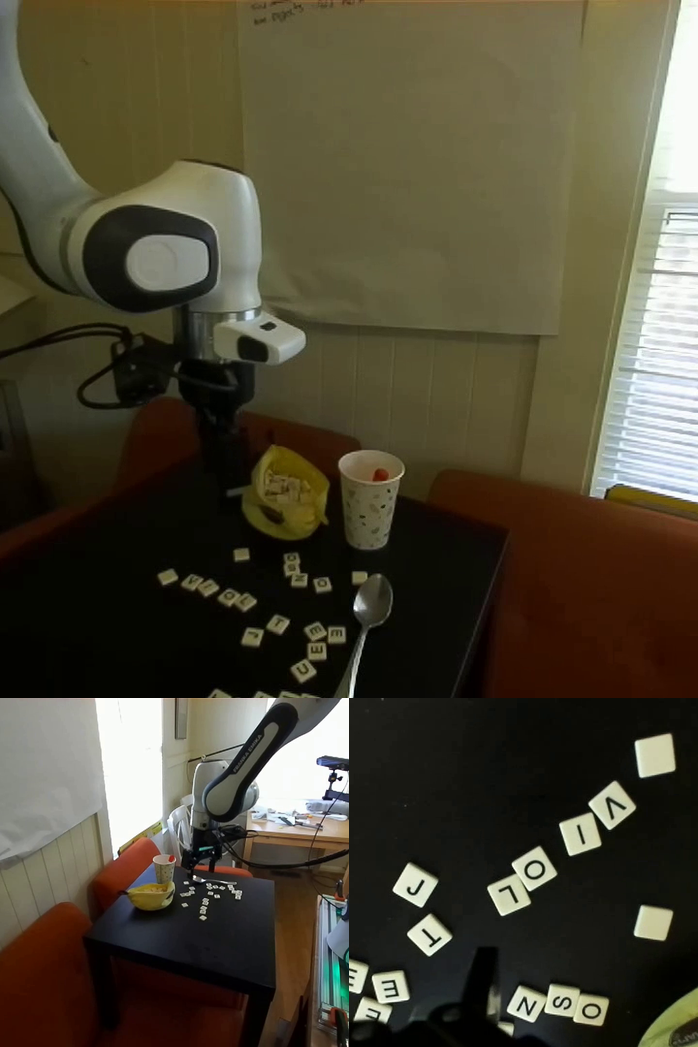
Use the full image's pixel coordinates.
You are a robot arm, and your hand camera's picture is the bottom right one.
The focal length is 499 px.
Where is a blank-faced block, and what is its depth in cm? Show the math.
Position in the image: (654, 922)
Opposite edges: (637, 919), (669, 927)
Apparent span = √((669 - 637)² + (927 - 919)²) = 33 px
True span ≈ 2.0 cm
Depth = focal length × true span / apparent span = 499 × 2.0 / 33 = 30.2 cm
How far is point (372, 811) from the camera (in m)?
0.262
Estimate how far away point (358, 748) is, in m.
0.251
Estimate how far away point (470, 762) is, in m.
0.255
